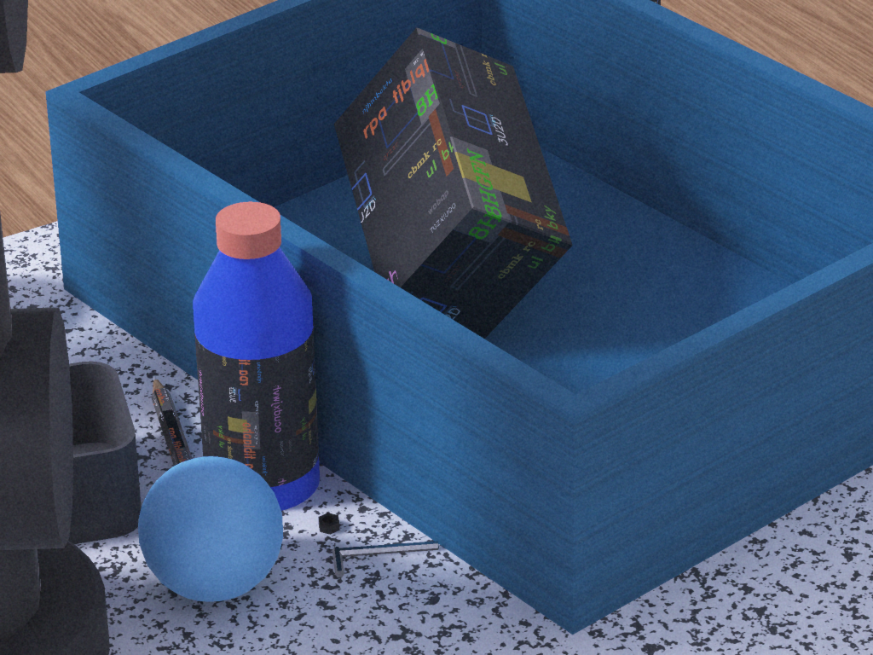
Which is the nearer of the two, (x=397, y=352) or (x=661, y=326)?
(x=397, y=352)

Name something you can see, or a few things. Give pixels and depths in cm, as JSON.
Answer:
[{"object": "box", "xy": [452, 181], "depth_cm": 160.1}, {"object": "bottle", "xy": [257, 356], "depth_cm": 149.8}]

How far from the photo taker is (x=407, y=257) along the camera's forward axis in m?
1.614

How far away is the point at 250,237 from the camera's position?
147.8cm

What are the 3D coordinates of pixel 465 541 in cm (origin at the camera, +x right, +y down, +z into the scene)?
(1.3, 10.0, 150.5)

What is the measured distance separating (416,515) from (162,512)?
0.448 feet

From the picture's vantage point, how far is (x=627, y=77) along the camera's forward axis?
68.93 inches

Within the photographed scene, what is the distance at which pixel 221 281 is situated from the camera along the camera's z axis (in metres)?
1.494

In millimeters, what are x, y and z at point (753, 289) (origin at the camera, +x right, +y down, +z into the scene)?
(168, -20, 1704)

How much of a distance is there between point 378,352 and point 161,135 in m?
0.261

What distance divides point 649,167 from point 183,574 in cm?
43.5

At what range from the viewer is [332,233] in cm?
176.0

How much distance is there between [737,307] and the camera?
1689 mm

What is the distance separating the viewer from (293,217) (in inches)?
69.88

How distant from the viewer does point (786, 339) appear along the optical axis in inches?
58.30

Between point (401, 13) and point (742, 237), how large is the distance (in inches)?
9.11

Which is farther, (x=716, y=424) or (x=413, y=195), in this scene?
(x=413, y=195)

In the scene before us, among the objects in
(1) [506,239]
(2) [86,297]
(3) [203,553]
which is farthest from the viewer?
(2) [86,297]
